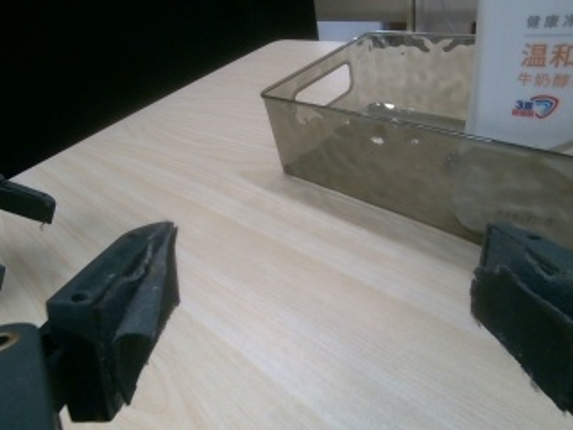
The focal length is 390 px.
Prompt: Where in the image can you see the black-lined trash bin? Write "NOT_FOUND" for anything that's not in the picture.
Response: NOT_FOUND

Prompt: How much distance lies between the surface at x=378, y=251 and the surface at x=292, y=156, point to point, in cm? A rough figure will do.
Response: 12

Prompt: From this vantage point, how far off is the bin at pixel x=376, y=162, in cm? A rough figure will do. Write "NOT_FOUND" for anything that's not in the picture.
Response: 26

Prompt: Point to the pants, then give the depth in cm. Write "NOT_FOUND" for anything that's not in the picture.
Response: NOT_FOUND

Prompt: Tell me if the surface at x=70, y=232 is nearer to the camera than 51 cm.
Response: Yes

